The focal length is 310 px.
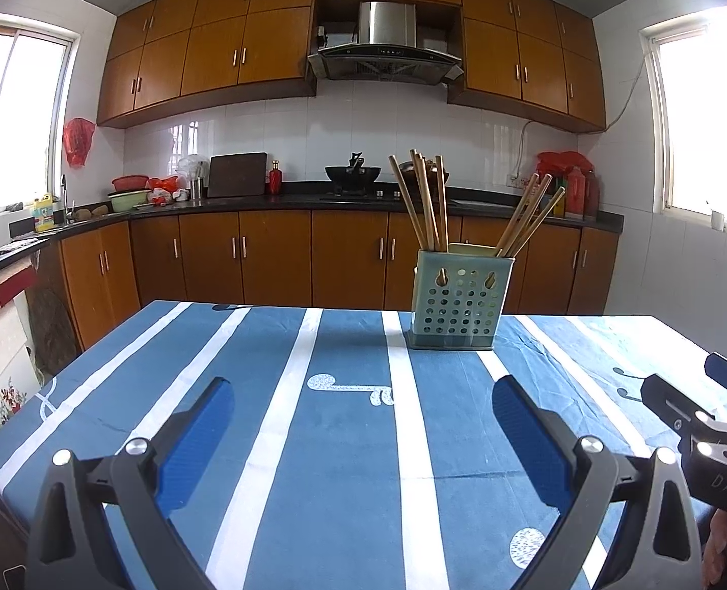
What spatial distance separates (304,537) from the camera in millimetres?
167

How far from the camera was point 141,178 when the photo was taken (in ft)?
5.537

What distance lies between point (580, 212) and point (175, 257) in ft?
8.199

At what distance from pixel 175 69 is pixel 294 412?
7.069ft

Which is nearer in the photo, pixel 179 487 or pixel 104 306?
pixel 179 487

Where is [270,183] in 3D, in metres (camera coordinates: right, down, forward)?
(-0.601, -0.725, 1.878)

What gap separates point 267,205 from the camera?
1.460m

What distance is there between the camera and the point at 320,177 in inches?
76.54

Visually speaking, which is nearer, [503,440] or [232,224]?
[503,440]

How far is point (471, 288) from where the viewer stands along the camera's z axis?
1.319 feet

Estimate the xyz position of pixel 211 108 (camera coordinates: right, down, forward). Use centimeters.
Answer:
(-108.9, -133.1, 174.9)

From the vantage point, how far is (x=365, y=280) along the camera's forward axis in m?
1.598

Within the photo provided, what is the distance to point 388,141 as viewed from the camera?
6.143 ft

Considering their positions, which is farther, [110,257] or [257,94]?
[257,94]

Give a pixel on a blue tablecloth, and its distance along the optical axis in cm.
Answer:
(346, 451), 25.4 cm

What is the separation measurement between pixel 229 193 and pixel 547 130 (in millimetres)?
2350

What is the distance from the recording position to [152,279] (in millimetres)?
1571

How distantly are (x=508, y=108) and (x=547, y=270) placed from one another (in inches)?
43.68
